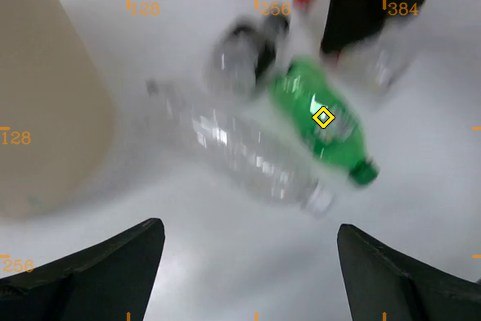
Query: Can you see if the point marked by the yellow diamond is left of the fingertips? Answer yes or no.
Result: No
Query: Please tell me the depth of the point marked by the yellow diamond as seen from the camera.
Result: 33.4 centimetres
